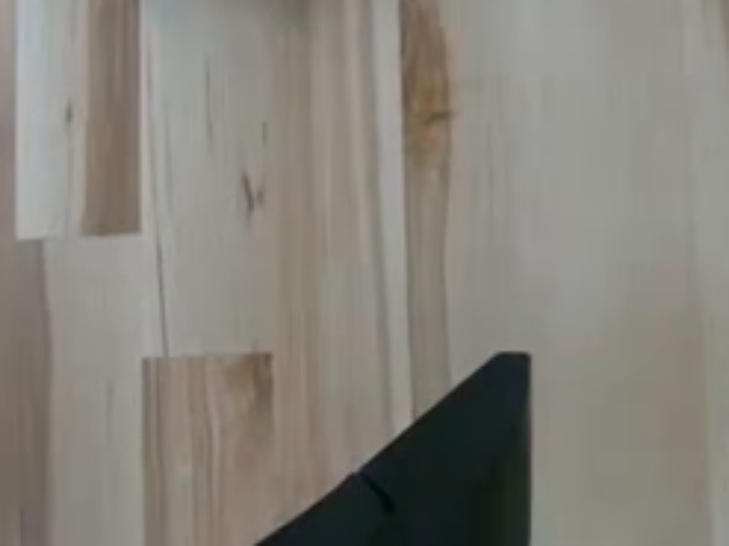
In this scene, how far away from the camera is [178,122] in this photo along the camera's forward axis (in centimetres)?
32.9

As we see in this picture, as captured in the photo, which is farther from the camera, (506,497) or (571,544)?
(571,544)

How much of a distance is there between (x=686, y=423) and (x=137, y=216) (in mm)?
188

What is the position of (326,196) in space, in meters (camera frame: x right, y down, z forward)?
(-0.011, -0.025, 0.312)

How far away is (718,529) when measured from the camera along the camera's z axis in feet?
0.883

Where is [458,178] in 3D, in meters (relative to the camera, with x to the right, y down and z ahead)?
(0.030, -0.029, 0.298)

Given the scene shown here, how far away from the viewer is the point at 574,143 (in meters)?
0.286

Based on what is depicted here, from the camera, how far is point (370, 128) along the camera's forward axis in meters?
0.308

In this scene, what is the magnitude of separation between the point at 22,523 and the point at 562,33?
23.5cm

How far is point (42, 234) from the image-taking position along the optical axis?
343mm

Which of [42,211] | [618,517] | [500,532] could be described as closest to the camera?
[500,532]

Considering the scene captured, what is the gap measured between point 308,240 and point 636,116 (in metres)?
0.110

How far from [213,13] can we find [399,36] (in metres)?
0.064

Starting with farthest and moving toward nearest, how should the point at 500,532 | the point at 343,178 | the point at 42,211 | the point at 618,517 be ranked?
the point at 42,211 > the point at 343,178 > the point at 618,517 > the point at 500,532

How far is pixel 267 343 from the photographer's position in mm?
316

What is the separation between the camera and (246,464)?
1.039ft

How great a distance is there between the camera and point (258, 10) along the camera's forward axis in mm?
322

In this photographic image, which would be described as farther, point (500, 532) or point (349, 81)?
point (349, 81)

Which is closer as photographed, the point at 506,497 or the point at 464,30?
the point at 506,497

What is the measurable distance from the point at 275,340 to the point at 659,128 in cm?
13.7

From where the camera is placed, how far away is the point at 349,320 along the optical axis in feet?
1.009

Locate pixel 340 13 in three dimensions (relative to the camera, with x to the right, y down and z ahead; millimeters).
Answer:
(-7, -84, 312)

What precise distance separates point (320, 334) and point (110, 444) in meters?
0.078
